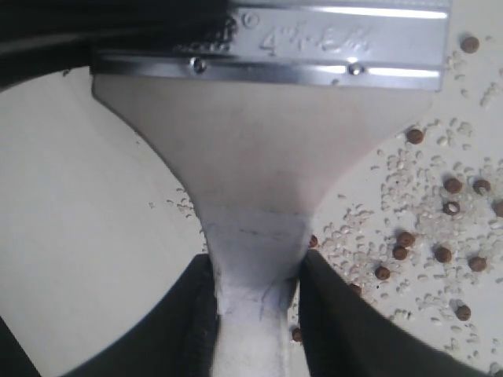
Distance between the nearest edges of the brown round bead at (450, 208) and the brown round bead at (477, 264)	2 centimetres
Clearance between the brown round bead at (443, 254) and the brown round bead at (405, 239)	1 centimetre
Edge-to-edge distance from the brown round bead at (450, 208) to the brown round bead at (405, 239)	2 centimetres
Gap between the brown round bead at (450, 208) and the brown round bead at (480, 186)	1 centimetre
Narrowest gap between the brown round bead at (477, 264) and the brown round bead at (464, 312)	2 centimetres
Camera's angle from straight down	21 degrees
